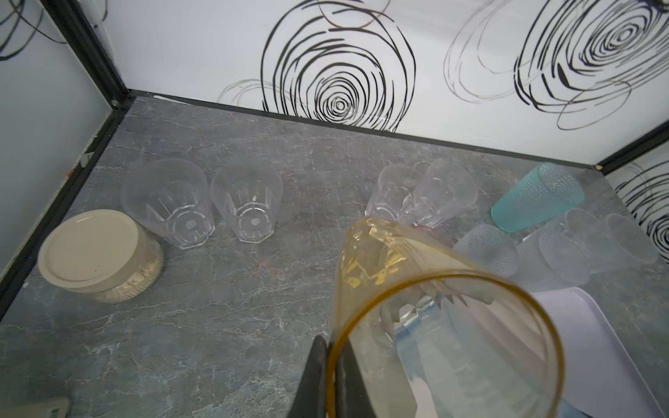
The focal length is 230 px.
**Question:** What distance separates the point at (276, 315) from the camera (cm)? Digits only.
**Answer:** 30.7

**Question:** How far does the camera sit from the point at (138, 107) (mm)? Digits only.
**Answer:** 420

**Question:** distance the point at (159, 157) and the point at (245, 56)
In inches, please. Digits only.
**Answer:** 9.1

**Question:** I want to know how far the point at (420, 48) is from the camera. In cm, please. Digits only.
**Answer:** 42.8

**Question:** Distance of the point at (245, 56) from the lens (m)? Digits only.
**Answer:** 0.435

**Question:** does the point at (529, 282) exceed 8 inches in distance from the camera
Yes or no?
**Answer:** Yes.

